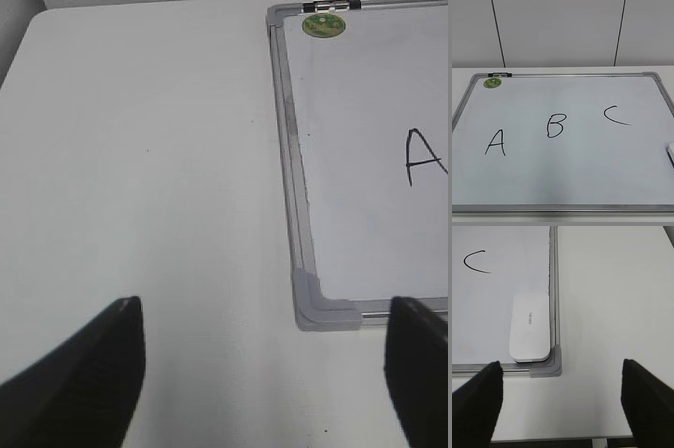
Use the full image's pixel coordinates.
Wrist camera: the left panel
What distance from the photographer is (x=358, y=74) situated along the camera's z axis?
0.523 metres

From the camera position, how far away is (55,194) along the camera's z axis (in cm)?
46.1

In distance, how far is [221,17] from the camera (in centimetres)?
62.2

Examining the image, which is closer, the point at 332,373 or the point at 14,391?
the point at 14,391

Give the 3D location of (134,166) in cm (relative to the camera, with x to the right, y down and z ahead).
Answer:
(-9.2, -5.9, 47.4)

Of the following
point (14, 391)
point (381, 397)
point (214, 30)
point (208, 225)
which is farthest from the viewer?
point (214, 30)

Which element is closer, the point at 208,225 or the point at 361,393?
the point at 361,393

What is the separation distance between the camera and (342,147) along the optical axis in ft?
1.507

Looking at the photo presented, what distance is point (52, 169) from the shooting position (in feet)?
1.578

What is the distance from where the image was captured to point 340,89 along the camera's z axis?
0.512m

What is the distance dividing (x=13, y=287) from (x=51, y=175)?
0.408 feet

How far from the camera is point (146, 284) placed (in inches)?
15.56

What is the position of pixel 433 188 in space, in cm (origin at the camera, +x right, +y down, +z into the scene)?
(19.5, -3.3, 42.0)

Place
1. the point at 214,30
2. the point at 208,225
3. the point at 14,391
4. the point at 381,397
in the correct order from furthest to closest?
the point at 214,30 > the point at 208,225 > the point at 381,397 > the point at 14,391

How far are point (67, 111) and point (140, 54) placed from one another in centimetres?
12.5

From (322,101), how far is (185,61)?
7.26 inches

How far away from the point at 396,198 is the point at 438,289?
9.5 centimetres

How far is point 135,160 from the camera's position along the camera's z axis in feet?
1.572

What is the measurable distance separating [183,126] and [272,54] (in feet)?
0.514

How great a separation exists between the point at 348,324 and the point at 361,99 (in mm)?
266

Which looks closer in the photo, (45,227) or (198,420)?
(198,420)

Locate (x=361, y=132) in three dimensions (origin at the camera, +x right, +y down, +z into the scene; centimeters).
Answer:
(14.3, -9.5, 46.9)

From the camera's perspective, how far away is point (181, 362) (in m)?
0.355
